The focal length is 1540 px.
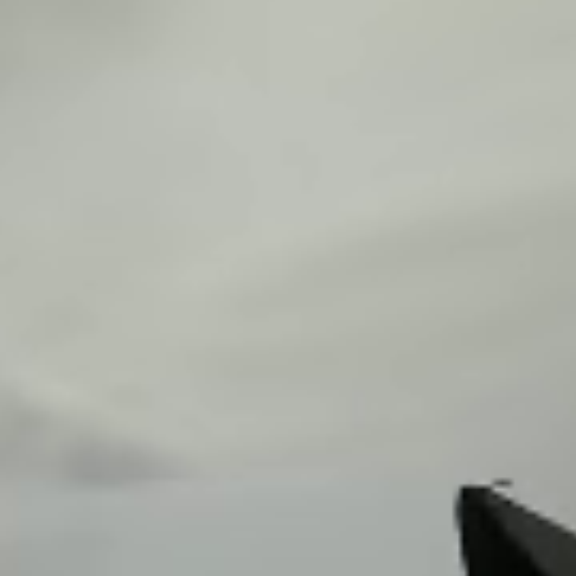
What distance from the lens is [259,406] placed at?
0.817ft

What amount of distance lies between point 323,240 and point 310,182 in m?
0.01

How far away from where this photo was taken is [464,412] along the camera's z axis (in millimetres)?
263

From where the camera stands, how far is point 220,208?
22.4 cm

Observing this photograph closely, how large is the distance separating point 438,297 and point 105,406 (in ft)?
0.18

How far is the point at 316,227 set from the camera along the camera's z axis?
0.23 meters

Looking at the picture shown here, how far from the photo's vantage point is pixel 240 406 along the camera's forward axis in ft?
0.81

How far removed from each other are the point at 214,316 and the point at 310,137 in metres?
0.03

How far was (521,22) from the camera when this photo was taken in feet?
0.72

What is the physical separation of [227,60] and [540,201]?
0.191 ft

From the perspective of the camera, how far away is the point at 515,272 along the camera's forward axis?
0.25m

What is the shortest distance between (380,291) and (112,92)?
58 millimetres

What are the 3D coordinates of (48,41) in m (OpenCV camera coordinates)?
(-0.032, -0.032, 0.201)

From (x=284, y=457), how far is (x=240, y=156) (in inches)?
2.38

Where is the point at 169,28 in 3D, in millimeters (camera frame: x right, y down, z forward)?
(-16, -35, 205)

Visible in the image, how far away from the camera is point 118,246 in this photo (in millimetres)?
223

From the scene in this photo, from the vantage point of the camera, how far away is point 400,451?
264 mm

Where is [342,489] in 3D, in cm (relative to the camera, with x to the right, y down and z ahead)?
(0.9, 3.5, 26.5)
